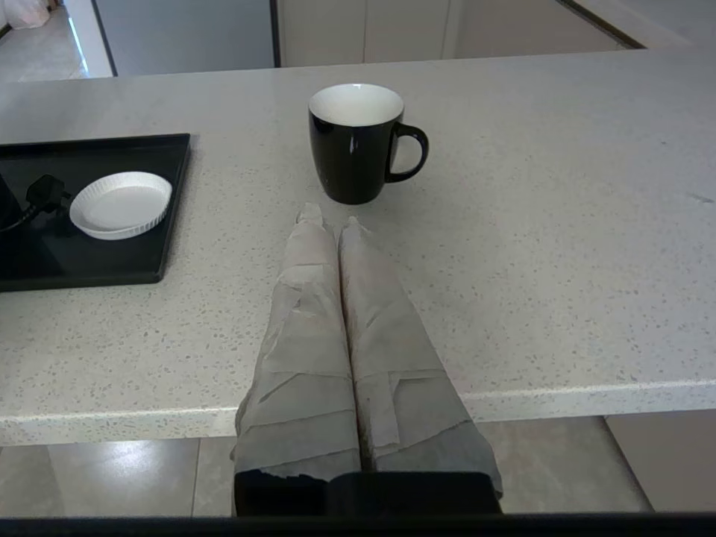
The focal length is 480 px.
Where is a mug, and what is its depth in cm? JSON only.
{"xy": [357, 141], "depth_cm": 42.7}
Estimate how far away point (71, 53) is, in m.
3.108
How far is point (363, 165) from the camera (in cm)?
44.9
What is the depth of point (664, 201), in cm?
47.8
